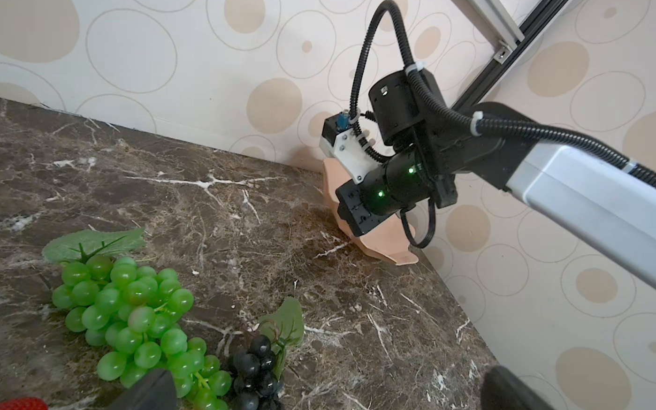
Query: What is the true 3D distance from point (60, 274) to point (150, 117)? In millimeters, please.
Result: About 273 millimeters apart.
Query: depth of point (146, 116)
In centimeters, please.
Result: It's roughly 48 centimeters from the lens.
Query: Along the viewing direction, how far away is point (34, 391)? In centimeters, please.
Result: Its depth is about 22 centimeters.
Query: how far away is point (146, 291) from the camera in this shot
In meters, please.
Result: It's 0.26 meters away.
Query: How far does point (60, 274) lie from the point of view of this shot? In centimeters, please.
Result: Close to 29 centimeters.
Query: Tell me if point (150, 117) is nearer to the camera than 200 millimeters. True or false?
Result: false
